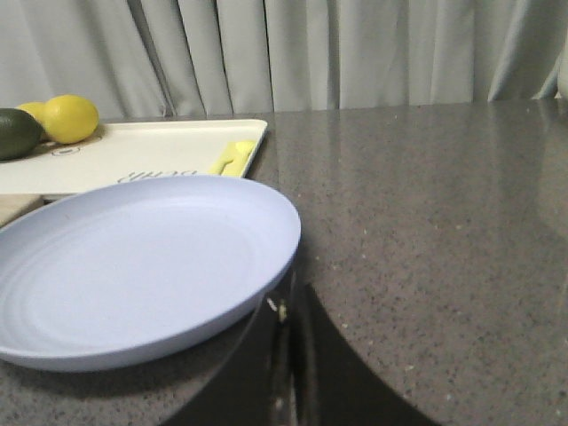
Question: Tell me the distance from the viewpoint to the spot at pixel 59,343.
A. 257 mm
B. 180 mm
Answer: A

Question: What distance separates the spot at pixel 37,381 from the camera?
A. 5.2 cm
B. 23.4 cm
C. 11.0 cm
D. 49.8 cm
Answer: B

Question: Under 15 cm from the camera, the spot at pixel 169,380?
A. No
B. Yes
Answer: A

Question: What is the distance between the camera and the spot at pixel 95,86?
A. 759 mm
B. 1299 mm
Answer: A

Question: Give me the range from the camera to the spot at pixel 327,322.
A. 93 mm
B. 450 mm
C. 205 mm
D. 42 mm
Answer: A

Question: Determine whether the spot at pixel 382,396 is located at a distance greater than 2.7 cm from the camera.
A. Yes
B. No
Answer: A

